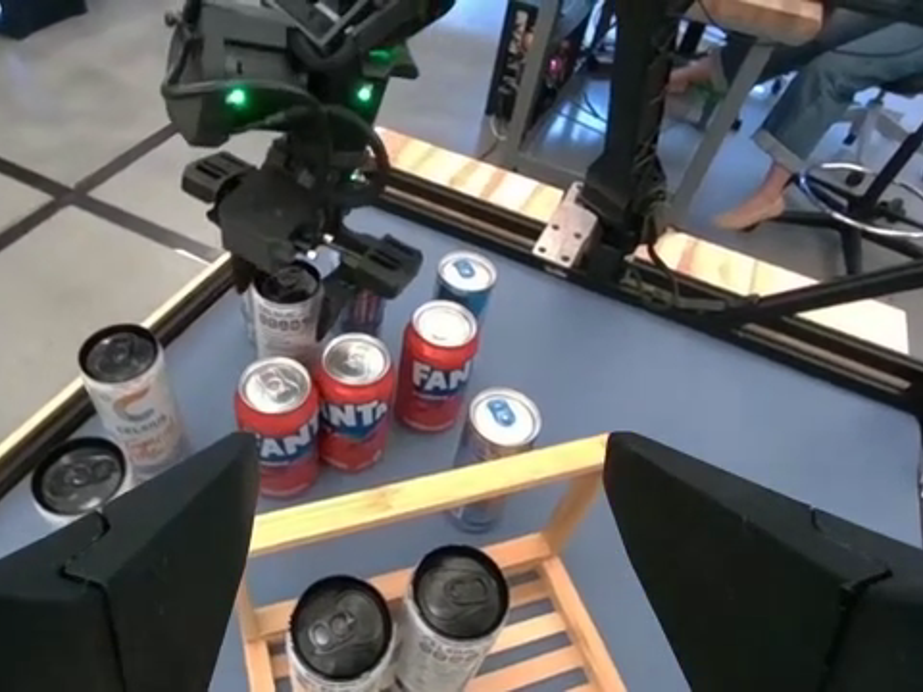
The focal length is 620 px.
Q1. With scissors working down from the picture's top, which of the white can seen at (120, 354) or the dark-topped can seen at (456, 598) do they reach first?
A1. the white can

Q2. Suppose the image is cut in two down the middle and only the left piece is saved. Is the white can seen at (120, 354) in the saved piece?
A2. yes

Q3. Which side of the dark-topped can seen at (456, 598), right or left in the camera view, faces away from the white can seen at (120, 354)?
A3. right

